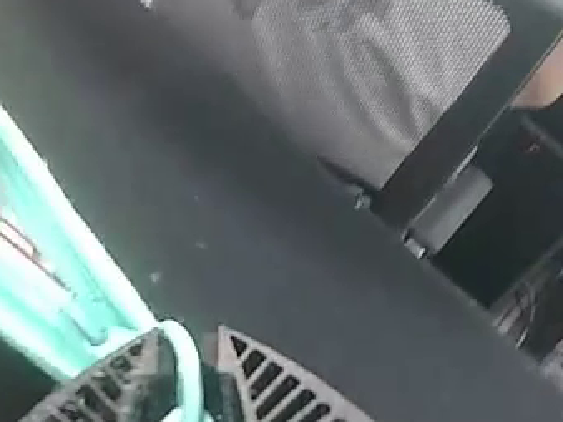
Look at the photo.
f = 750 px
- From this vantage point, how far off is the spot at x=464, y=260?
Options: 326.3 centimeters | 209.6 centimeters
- 209.6 centimeters
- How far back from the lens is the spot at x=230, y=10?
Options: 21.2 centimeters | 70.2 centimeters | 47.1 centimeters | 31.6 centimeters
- 70.2 centimeters
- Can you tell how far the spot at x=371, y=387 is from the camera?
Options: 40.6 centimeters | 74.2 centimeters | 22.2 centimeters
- 40.6 centimeters
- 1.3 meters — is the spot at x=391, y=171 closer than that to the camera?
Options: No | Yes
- Yes
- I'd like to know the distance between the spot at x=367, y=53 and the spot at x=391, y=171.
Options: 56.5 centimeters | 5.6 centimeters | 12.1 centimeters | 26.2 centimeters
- 12.1 centimeters
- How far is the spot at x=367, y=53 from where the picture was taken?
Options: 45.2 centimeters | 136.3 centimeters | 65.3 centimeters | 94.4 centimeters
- 65.3 centimeters
